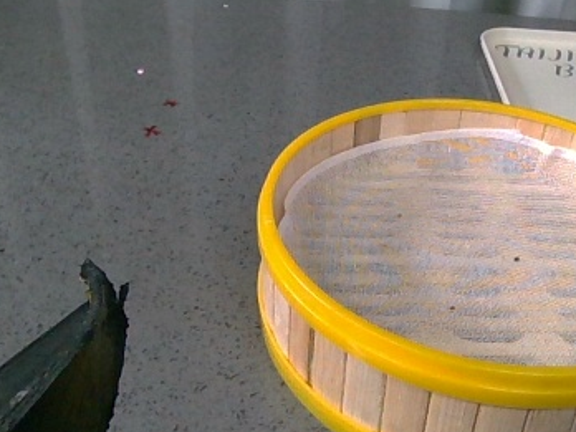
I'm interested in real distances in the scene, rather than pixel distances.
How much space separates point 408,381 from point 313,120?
30.5 centimetres

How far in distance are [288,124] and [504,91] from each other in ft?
0.618

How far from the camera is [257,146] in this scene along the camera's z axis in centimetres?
48.4

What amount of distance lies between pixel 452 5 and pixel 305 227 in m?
0.494

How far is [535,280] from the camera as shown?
32.4cm

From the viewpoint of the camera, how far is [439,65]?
2.011 feet

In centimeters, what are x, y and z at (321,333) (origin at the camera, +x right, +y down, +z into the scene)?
(1.4, 4.6, 26.4)

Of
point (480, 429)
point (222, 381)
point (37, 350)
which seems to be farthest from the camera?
point (222, 381)

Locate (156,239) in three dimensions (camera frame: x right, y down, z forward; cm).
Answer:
(-7.7, 1.3, 39.6)

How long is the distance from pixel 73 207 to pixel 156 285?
95 mm

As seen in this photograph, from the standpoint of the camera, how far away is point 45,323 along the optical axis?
1.124 ft

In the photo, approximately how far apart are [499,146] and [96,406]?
35.6 centimetres

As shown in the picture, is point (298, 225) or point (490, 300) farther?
point (298, 225)

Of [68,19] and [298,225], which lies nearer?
[298,225]

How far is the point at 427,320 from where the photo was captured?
11.97 inches

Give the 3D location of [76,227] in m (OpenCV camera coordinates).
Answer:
(-0.125, 0.006, 0.405)

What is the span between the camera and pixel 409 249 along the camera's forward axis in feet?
1.128

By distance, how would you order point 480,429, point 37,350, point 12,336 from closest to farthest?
1. point 37,350
2. point 480,429
3. point 12,336

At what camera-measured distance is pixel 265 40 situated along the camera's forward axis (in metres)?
0.655

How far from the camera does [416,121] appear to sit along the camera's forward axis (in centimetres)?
40.1

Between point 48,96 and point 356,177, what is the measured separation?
0.294m

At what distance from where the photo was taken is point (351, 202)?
0.371 metres
